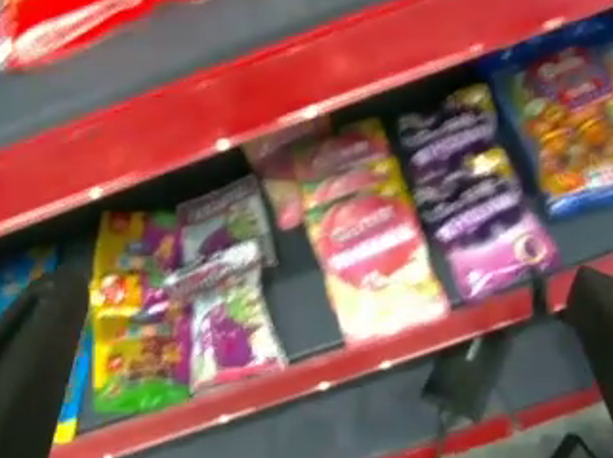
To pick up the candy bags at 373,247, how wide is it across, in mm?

115

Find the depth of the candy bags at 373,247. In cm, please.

67.2

